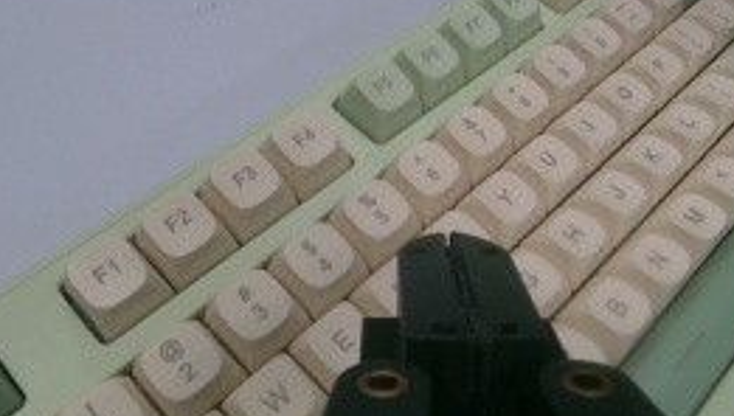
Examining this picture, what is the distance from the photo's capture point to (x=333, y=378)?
129 mm

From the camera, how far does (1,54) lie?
0.762ft

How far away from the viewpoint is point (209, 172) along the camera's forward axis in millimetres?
156

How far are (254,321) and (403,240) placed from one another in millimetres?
42

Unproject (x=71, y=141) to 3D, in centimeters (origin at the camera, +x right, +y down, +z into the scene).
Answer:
(-9.9, -2.2, 20.8)

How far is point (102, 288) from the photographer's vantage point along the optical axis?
0.13 m

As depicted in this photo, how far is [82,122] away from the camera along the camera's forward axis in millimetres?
213

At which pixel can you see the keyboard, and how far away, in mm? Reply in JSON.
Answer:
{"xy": [251, 195], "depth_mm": 149}

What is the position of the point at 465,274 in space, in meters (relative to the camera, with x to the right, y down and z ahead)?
(0.014, 0.009, 0.085)

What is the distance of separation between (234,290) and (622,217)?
99 millimetres

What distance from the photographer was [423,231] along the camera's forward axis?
0.15 metres

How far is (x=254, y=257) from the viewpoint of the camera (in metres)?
0.15

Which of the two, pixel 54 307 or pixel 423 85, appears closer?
pixel 54 307

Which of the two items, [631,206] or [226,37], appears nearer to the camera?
[631,206]

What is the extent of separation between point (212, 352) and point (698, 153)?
0.14 m

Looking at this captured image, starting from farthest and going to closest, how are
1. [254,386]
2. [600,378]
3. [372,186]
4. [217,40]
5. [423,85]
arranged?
1. [217,40]
2. [423,85]
3. [372,186]
4. [254,386]
5. [600,378]

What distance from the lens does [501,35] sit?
0.19 meters
